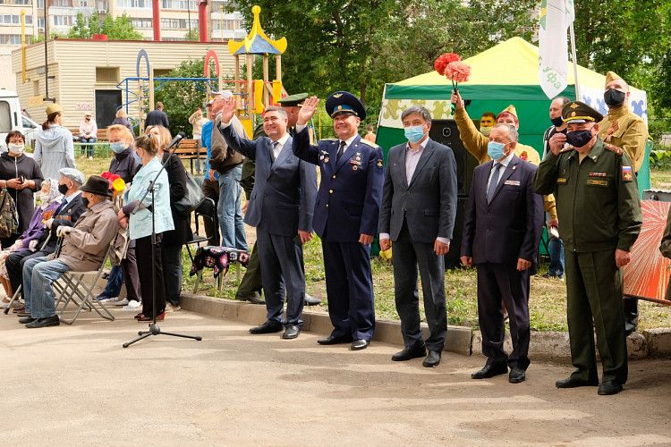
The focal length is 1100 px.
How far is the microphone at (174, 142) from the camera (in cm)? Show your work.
Opposite edges: (183, 132), (168, 151)
Real span across the line of sight ≈ 21.1 cm
Apparent span = √((183 - 168)² + (151 - 132)²) = 24 px
Distance from the camera = focal length × real span / apparent span = 1100 × 21.1 / 24 = 967.1 cm
